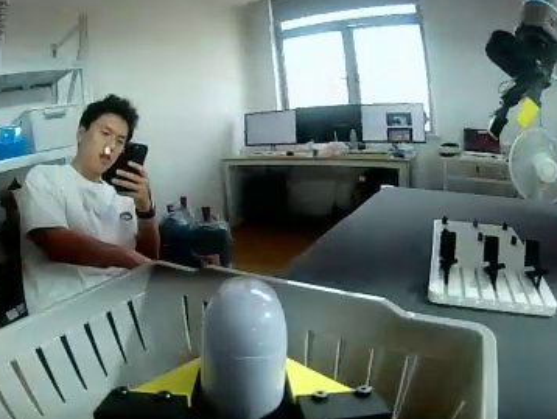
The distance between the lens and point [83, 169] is 3.1 feet.
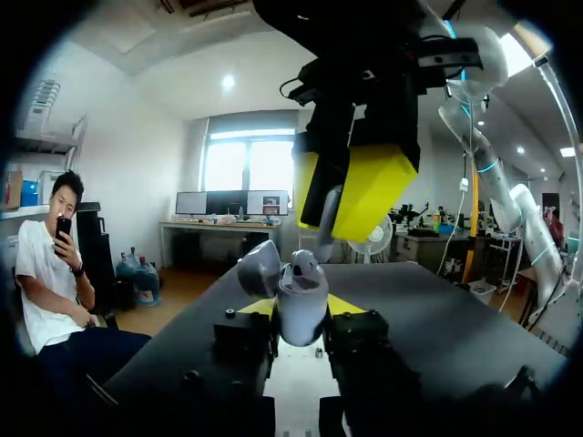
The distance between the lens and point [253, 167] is 9.5 feet.
